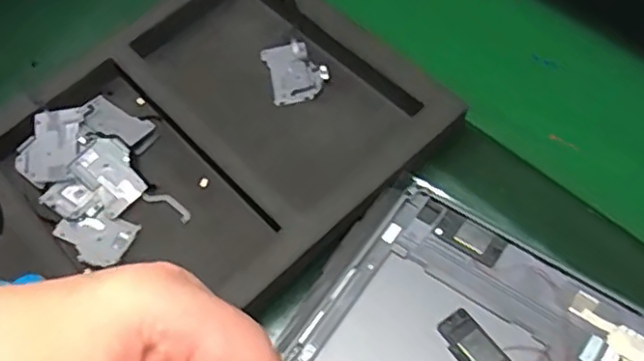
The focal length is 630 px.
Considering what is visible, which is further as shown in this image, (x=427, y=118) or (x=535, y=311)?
(x=427, y=118)

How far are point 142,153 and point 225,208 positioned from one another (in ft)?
0.24

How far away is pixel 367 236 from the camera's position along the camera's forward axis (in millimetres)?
353

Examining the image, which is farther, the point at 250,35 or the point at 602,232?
the point at 250,35

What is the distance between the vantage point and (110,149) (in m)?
0.40

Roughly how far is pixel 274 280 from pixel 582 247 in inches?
7.13

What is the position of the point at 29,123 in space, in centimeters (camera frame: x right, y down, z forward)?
(-19.2, -3.8, 40.5)

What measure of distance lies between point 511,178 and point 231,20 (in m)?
0.22

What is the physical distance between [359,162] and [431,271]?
0.253 feet

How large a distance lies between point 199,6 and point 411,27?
0.555 ft

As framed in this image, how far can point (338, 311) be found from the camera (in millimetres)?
336

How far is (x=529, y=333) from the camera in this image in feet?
1.07

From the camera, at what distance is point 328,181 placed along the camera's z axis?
1.213 feet

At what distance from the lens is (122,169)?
1.296 ft

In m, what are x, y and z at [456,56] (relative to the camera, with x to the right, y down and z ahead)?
(0.106, -0.098, 0.501)

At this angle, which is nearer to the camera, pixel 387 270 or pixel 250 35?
pixel 387 270

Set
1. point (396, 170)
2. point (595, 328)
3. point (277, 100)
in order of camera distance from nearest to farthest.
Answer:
point (595, 328)
point (396, 170)
point (277, 100)

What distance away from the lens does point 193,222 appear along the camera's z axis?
38.2 centimetres

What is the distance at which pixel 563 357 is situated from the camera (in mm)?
319

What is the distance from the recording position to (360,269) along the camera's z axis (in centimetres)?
34.6

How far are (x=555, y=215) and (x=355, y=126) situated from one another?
131 millimetres

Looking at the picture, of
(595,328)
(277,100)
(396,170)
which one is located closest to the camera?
(595,328)

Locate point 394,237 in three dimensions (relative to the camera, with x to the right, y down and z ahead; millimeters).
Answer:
(40, 32, 356)
